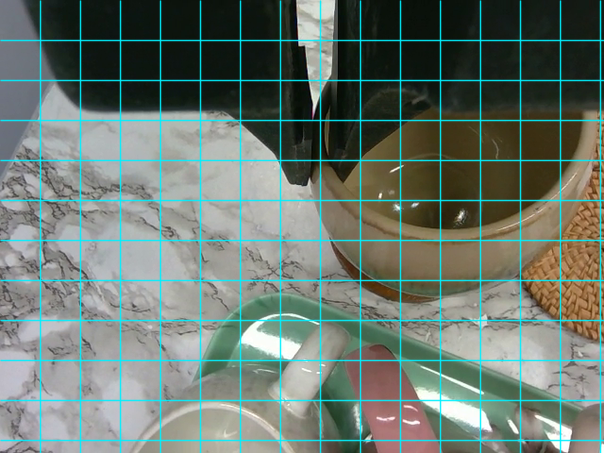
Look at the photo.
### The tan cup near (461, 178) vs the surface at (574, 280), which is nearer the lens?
The tan cup near (461, 178).

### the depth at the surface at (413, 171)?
Approximately 178 millimeters.

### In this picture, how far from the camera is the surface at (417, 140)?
Approximately 174 millimeters.

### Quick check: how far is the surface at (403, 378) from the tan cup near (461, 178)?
Approximately 95 millimeters.

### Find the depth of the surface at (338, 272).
Approximately 246 millimeters.

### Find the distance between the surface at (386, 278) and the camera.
Approximately 126 millimeters.

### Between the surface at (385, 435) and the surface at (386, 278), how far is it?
Approximately 49 millimeters.

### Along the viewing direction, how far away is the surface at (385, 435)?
Approximately 114 millimeters.

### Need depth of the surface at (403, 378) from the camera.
Approximately 122 millimeters.

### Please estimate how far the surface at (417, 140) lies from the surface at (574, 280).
Approximately 141 millimeters.

